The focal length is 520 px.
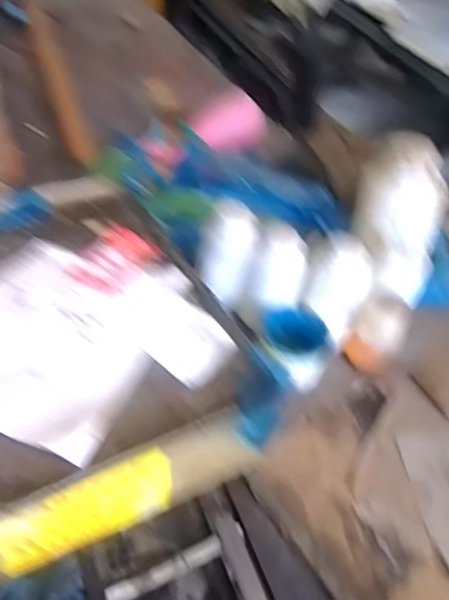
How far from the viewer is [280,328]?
598 mm

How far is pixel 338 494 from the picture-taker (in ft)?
4.406

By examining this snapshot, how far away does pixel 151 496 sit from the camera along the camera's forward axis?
0.415 meters

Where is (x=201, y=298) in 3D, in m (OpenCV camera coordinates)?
(-0.023, -0.001, 0.502)

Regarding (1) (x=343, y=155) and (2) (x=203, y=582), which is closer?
(1) (x=343, y=155)

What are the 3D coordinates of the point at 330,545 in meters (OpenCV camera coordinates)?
(0.255, 0.594, 1.261)

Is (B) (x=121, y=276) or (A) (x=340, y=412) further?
(A) (x=340, y=412)

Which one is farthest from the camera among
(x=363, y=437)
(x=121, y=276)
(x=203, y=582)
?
(x=363, y=437)

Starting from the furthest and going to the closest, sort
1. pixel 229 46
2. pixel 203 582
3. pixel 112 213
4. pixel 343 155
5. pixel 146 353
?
pixel 229 46
pixel 203 582
pixel 343 155
pixel 112 213
pixel 146 353

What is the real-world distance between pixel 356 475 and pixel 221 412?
1.104 meters

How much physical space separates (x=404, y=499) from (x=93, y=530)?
114.5cm

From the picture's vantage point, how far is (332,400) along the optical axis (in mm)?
1512

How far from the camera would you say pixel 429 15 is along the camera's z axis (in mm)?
1340

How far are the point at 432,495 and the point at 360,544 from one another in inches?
10.88

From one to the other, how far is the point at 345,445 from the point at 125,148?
3.355ft

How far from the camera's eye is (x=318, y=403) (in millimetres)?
1508

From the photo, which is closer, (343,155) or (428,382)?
(343,155)

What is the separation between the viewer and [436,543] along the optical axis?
49.90 inches

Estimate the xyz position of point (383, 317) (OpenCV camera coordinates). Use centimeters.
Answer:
(18.1, 2.0, 59.8)

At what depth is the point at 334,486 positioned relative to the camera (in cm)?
135.3

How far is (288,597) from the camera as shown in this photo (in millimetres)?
1131

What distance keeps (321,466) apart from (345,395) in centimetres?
23.0

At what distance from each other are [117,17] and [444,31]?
79.0 cm
